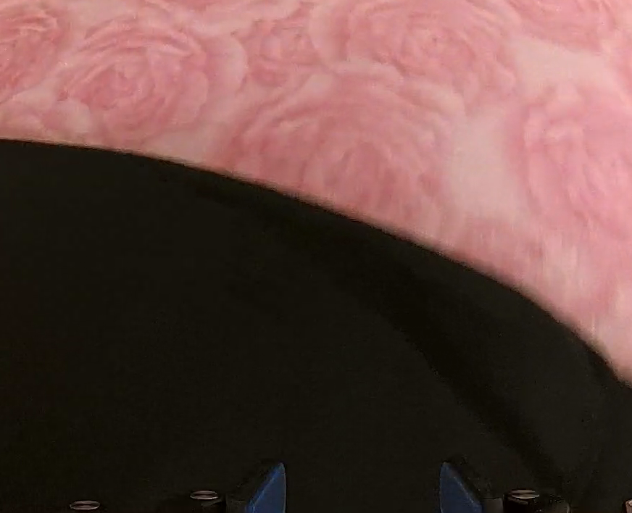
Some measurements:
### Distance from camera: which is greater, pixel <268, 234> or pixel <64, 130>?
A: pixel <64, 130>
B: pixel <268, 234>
A

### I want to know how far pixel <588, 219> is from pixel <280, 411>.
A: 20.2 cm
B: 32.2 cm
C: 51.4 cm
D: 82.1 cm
A

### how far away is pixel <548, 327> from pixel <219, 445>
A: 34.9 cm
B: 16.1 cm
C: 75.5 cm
B

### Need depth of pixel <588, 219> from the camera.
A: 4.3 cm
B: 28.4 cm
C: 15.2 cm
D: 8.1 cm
B

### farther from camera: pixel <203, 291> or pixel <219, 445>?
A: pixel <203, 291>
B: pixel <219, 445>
A

